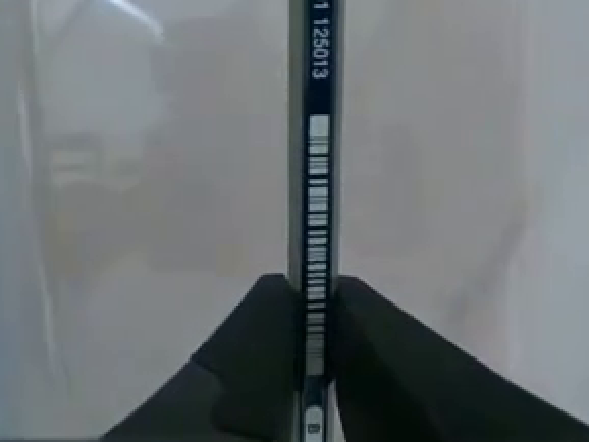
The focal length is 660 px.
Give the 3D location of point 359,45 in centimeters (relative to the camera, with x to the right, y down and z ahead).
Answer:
(1.4, -3.9, 14.7)

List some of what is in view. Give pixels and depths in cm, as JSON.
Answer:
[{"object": "dark pencil", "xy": [314, 64], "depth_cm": 8.5}]

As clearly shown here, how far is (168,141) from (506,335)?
9.7 cm

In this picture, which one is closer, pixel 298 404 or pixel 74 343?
pixel 298 404

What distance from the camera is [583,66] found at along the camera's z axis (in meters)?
0.157

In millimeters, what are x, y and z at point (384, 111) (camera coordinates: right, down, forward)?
(20, -25, 152)

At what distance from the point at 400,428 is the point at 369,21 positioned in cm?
10.0

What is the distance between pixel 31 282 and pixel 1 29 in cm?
5.7

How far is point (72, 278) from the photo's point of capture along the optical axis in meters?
0.151

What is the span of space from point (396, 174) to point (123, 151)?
0.063 meters

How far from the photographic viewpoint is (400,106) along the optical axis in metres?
0.152

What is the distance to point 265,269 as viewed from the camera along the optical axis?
6.17 inches

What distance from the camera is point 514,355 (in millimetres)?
172

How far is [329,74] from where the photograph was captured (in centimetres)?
8.6

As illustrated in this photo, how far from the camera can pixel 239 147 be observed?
15.0cm

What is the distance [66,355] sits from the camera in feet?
0.507

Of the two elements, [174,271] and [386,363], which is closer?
[386,363]

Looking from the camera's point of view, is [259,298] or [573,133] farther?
[573,133]
